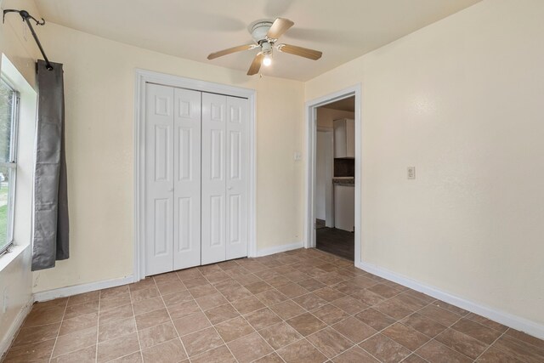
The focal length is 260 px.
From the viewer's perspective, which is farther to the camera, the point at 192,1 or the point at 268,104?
the point at 268,104

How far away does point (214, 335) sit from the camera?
183 cm

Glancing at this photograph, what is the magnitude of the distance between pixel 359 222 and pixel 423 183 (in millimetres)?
879

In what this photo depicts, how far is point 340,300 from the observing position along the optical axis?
91.4 inches

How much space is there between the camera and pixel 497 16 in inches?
76.4

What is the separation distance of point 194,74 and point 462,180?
9.64ft

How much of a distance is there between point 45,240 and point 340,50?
328cm

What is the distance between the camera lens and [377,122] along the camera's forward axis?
284 cm

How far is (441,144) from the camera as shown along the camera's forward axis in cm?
230

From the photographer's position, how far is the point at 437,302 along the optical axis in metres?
2.29

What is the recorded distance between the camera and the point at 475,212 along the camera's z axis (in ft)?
6.88

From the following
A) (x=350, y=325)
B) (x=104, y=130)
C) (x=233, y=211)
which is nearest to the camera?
(x=350, y=325)

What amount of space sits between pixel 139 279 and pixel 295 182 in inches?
91.2

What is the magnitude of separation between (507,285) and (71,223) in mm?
3687

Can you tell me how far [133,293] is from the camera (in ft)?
8.06

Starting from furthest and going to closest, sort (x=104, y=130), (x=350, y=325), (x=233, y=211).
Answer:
1. (x=233, y=211)
2. (x=104, y=130)
3. (x=350, y=325)

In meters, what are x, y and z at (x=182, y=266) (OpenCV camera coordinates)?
(-1.06, 1.00, 3.03)

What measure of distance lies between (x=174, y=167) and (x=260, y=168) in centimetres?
111

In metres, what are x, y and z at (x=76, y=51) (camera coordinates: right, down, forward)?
(-1.81, -1.20, 2.38)

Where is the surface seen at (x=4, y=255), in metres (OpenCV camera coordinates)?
(-1.89, 0.52, 1.82)

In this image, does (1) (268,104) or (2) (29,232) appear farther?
(1) (268,104)

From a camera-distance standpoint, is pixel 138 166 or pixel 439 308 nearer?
pixel 439 308

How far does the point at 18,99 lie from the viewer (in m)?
2.05
